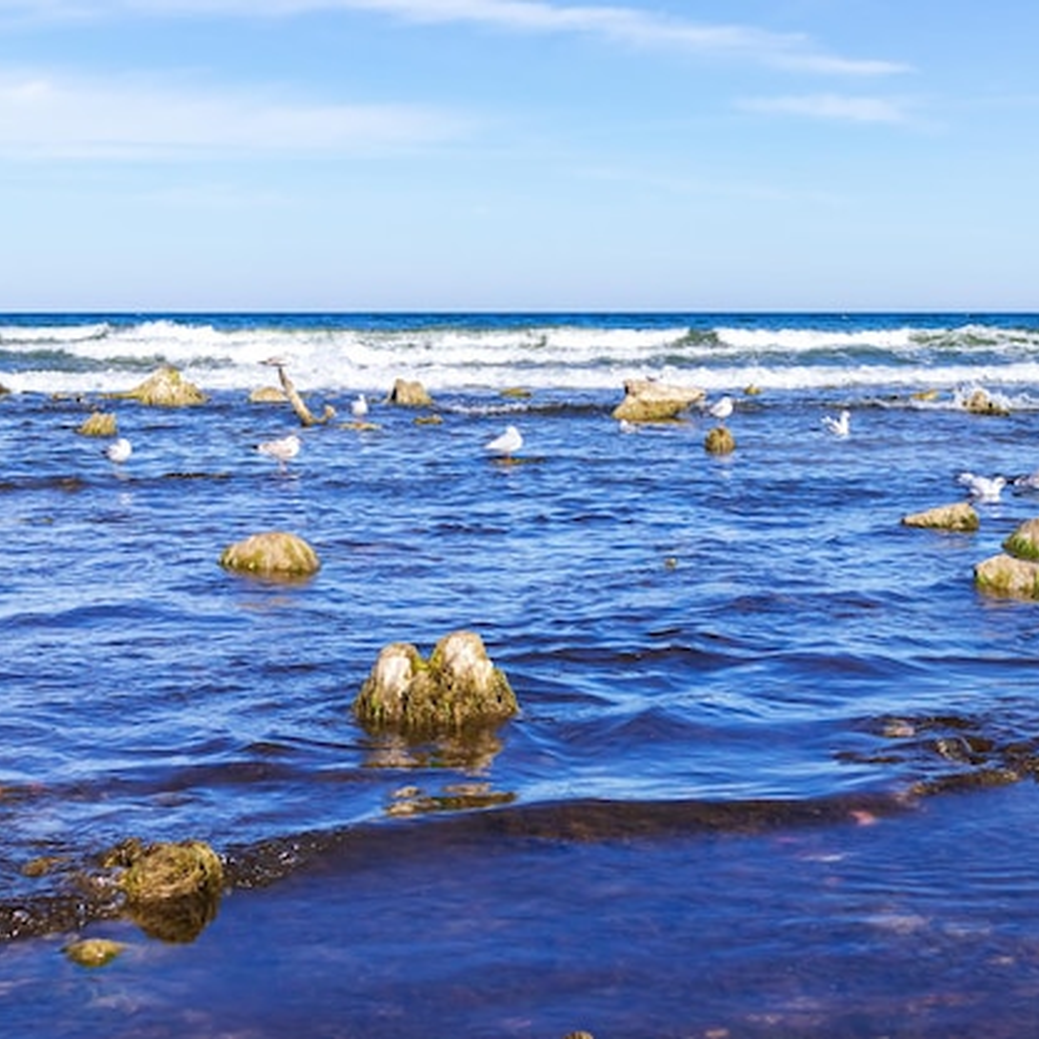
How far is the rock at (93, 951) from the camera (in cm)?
570.7
